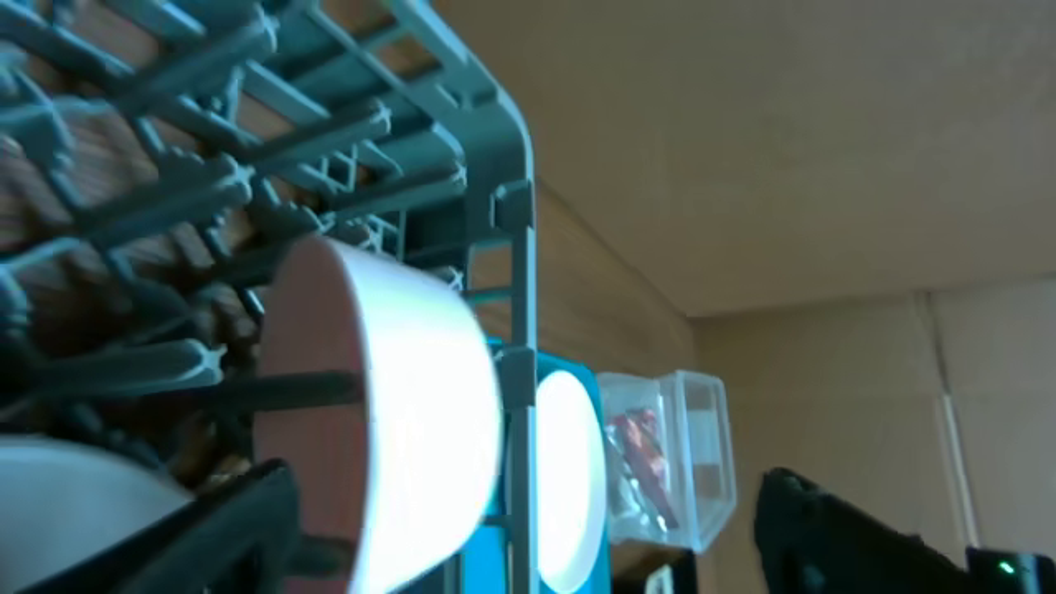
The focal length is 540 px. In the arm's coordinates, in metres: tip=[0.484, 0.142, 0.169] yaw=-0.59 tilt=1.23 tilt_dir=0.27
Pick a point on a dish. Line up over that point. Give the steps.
Dish: at (380, 411)
Where the gripper would land: (135, 484)
Offset right in the picture ≈ 0.013 m
Offset up in the picture ≈ 0.017 m
Picture right, in the arm's axes = (cos(yaw), sin(yaw)) = (cos(-0.59), sin(-0.59)) = (0.831, -0.556)
Picture up, in the arm's axes = (-sin(yaw), cos(yaw)) = (0.556, 0.831)
Move = offset right × picture right + offset up × picture up = 0.013 × (0.831, -0.556) + 0.017 × (0.556, 0.831) = (0.020, 0.007) m
Target = tip + move = (0.484, 0.142) + (0.020, 0.007) = (0.504, 0.149) m
Distance to move = √(0.020² + 0.007²) = 0.021 m
Lined up before the move (within 0.02 m)? 0.021 ≥ 0.02, so no
